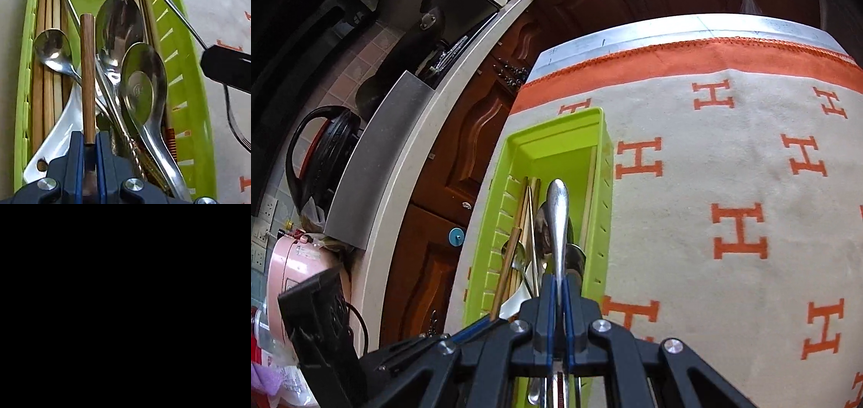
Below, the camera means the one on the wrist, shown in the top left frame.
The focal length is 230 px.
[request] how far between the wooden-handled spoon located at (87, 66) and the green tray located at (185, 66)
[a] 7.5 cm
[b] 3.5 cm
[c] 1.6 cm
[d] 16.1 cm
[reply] a
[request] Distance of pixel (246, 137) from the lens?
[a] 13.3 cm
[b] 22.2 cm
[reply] b
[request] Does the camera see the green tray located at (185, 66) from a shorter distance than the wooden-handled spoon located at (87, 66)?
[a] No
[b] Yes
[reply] a
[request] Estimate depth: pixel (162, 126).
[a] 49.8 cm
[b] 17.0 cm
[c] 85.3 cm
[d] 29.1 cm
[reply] b
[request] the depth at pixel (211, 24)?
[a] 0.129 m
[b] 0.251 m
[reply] b
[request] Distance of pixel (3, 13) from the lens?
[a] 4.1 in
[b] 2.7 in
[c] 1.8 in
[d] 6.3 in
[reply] d
